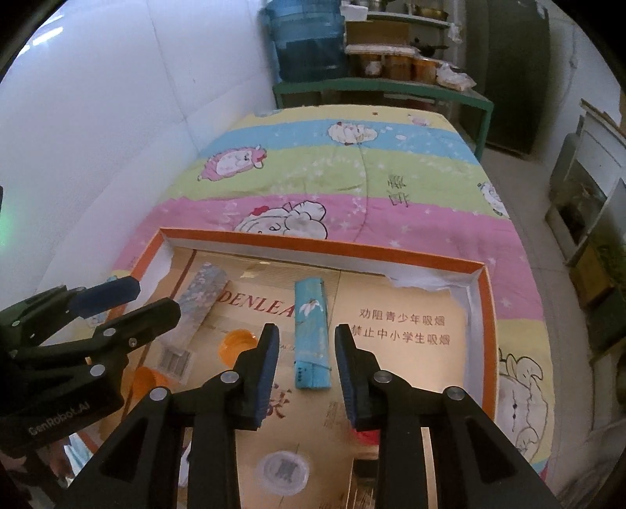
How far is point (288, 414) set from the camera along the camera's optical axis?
0.134m

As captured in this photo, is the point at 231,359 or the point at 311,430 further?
the point at 231,359

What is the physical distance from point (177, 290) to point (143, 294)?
0.041 m

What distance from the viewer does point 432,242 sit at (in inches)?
8.08

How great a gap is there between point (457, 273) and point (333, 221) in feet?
0.412

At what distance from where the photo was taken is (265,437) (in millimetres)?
126

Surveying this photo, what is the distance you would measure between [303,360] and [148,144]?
39.2cm

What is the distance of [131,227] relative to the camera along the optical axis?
29.1 cm

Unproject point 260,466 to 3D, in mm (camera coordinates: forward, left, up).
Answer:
(107, 30, -119)

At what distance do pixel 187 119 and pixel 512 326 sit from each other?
57.3 centimetres

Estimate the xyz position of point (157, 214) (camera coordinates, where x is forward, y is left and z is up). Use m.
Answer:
(0.292, 0.217, 0.075)

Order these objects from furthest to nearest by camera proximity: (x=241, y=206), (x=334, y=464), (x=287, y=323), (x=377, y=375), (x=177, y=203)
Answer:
(x=177, y=203) → (x=241, y=206) → (x=287, y=323) → (x=334, y=464) → (x=377, y=375)

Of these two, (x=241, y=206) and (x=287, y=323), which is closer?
(x=287, y=323)

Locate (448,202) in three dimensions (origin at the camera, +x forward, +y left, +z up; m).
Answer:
(0.236, -0.158, 0.074)

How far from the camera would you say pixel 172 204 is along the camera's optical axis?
11.78 inches

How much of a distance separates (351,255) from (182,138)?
0.404 meters

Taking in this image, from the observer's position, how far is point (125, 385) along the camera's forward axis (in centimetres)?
15.0

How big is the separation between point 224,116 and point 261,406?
0.605m

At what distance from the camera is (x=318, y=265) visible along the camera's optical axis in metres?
0.200

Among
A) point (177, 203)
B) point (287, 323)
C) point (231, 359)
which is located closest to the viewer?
point (231, 359)

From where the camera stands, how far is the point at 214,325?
0.584ft

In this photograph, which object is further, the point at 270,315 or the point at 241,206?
the point at 241,206

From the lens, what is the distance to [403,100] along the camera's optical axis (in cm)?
117.3
